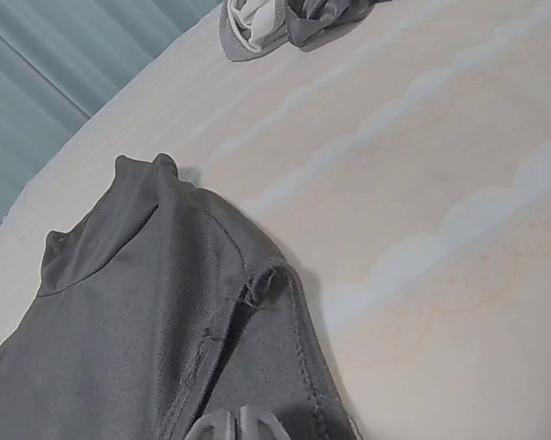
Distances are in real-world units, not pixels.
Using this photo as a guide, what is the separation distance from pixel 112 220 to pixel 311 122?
0.181 m

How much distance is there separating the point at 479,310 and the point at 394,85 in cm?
12.9

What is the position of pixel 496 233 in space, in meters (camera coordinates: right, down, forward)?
(0.067, 0.004, 0.099)

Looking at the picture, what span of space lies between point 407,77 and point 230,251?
128 millimetres

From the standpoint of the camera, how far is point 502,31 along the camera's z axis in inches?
6.02

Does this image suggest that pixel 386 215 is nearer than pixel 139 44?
Yes

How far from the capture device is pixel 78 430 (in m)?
0.135

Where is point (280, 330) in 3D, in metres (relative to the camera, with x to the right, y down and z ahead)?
(0.002, 0.038, 0.119)

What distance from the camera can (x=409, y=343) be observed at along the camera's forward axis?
9.4cm

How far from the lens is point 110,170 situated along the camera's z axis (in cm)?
42.7

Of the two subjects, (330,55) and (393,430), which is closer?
(393,430)

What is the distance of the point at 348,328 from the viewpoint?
108 mm

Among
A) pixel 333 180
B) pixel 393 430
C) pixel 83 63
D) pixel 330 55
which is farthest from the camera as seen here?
pixel 83 63

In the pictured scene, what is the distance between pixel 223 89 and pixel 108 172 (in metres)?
0.196

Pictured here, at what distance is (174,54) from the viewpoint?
2.576ft

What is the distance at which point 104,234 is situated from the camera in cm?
26.5

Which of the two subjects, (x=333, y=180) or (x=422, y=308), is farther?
(x=333, y=180)

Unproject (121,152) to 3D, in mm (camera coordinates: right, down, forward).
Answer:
(-211, -95, 450)

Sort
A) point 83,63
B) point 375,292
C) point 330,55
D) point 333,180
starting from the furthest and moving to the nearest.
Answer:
point 83,63
point 330,55
point 333,180
point 375,292

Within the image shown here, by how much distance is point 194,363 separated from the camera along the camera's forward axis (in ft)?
0.421

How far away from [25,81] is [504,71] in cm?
177.2

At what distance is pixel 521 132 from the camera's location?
0.374 feet
